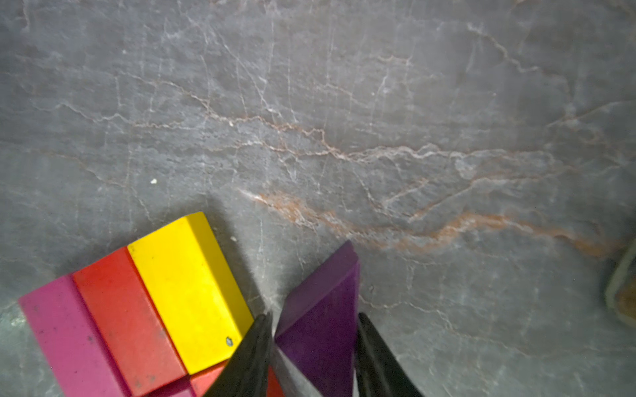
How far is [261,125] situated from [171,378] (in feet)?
0.375

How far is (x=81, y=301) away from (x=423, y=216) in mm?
159

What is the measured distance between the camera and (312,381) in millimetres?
83

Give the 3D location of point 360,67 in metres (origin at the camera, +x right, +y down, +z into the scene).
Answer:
(0.022, -0.054, 0.100)

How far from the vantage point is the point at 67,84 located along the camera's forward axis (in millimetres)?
108

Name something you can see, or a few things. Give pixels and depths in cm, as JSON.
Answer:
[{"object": "yellow block", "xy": [185, 292], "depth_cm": 9.6}, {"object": "purple wedge", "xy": [320, 319], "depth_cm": 8.1}]

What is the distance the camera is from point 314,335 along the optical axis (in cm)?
8.2

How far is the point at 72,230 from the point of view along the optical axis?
11.3 centimetres

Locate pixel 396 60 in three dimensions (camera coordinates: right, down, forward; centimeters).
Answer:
(3.8, -5.7, 9.8)

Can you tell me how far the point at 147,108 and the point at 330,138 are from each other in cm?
8.8

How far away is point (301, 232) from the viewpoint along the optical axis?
10.6 centimetres

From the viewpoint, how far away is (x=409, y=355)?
10.8 centimetres

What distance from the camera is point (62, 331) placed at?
0.101m

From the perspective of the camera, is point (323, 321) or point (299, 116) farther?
point (299, 116)

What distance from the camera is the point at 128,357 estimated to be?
3.95 inches

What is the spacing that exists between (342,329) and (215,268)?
0.192 feet
